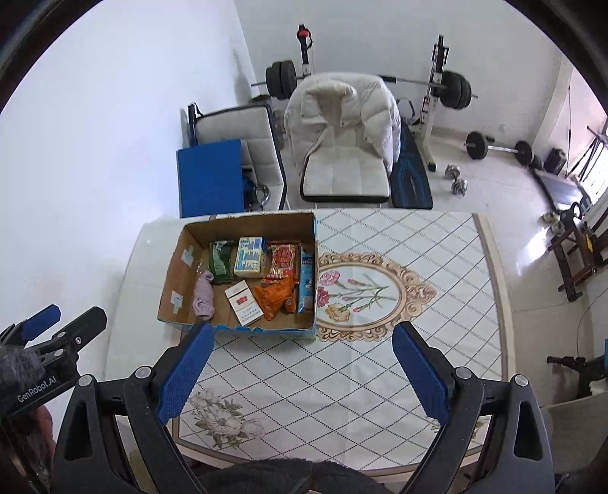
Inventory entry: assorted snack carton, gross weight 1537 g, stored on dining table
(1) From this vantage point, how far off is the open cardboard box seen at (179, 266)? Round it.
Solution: Roughly 0.51 m
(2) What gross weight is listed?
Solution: 1537 g
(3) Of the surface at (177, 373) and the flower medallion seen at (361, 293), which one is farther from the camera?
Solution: The flower medallion seen at (361, 293)
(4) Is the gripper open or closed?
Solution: Open
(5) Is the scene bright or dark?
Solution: Bright
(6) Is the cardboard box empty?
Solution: No
